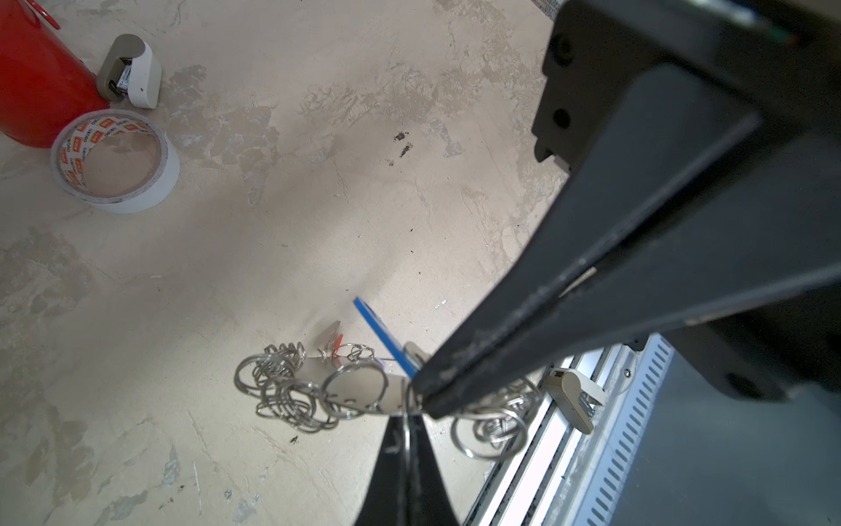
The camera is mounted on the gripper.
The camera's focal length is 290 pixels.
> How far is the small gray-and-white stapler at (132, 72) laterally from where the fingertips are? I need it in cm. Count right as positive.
-26.9
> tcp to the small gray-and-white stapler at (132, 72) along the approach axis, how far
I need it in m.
0.283
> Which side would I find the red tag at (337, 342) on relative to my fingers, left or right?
left
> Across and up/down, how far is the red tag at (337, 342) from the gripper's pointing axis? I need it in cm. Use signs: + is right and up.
-6.5, -12.6
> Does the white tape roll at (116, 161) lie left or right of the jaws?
left
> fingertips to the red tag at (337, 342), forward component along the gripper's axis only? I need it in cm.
17.4
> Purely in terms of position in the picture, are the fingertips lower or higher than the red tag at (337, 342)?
lower
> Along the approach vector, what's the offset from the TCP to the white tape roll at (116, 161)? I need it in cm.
24.7
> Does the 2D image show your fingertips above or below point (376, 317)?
below
